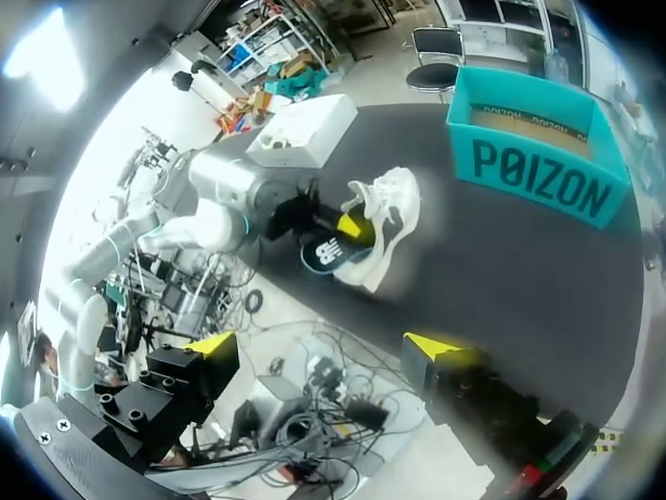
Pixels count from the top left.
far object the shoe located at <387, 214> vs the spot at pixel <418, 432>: the spot at pixel <418, 432>
